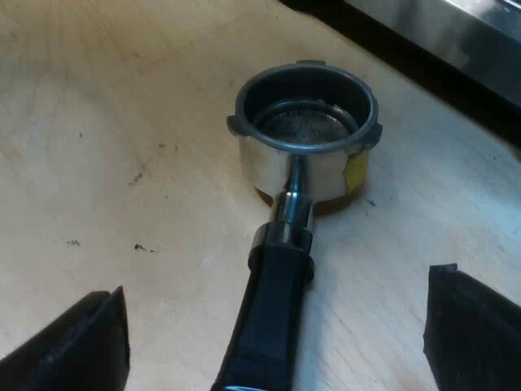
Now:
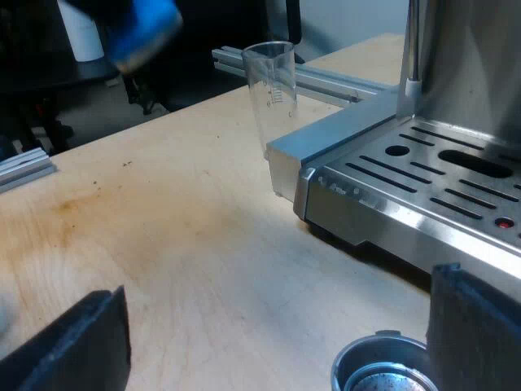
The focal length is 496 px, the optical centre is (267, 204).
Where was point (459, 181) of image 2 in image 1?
out of view
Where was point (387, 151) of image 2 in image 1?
out of view
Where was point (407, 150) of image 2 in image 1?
out of view
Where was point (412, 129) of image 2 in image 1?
out of view
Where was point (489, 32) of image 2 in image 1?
out of view
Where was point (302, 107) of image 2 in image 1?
out of view
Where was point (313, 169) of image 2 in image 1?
out of view
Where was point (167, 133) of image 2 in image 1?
out of view
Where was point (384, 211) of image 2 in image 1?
out of view
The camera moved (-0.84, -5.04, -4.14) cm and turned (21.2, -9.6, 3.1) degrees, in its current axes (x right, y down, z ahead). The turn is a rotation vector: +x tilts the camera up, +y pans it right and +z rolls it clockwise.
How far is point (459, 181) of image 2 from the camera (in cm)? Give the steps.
Match in image 1: out of view, so can't triangulate
Depth ~ 35.1 cm
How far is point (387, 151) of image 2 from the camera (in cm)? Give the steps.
Match in image 1: out of view, so can't triangulate
Depth ~ 40.5 cm
